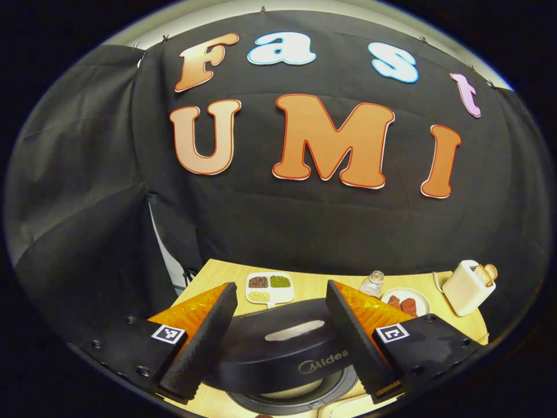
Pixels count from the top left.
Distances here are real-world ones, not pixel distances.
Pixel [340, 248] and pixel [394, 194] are 306 mm apart.
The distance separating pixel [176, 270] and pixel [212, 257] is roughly 333 mm.
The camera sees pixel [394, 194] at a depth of 541 mm.
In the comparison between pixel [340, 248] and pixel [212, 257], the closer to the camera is pixel [340, 248].
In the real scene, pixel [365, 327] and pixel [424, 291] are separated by 735 mm, point to point.
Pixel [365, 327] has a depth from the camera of 73 mm.
